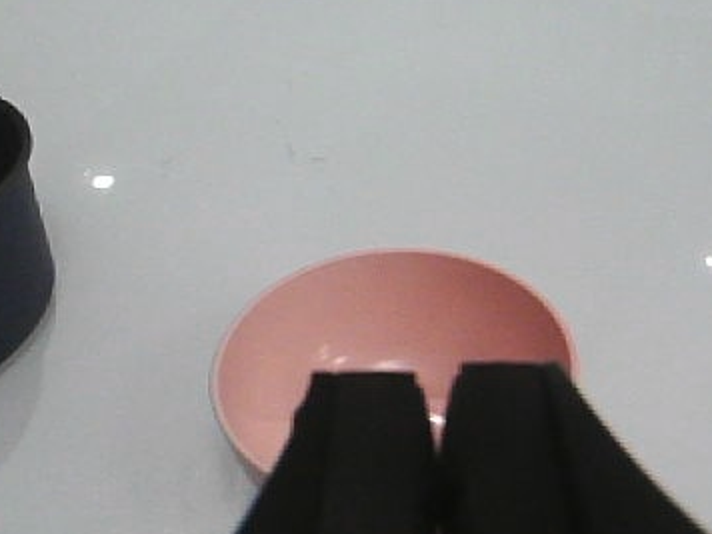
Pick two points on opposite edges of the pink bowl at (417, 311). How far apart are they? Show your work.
Physical span ~ 13.3 cm
Opposite edges: (212, 386), (551, 309)
Span in the image = sqrt((551 - 212)**2 + (386 - 309)**2) = 348 px
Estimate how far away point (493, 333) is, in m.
0.409
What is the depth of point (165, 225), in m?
0.543
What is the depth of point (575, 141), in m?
0.613
